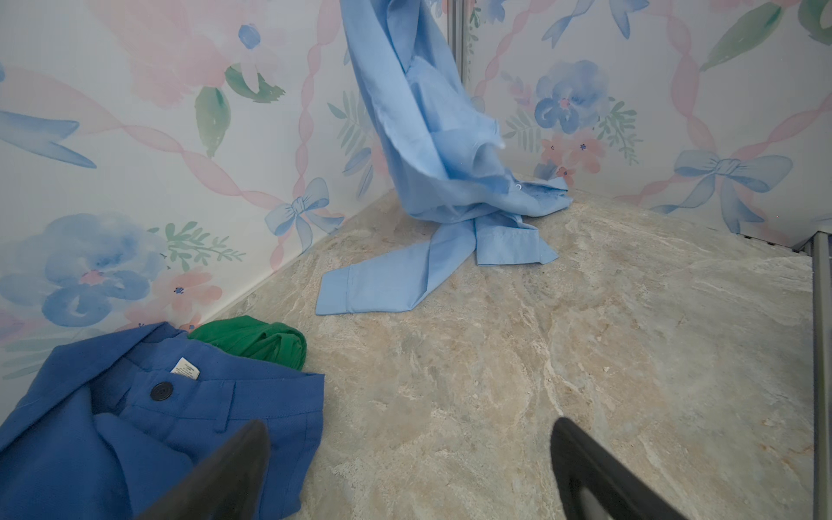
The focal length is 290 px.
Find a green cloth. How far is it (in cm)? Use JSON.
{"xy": [244, 336], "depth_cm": 39.1}
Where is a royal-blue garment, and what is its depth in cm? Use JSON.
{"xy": [99, 446], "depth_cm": 28.4}
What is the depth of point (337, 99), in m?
0.562
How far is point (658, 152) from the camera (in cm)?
58.0
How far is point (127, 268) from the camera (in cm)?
41.7
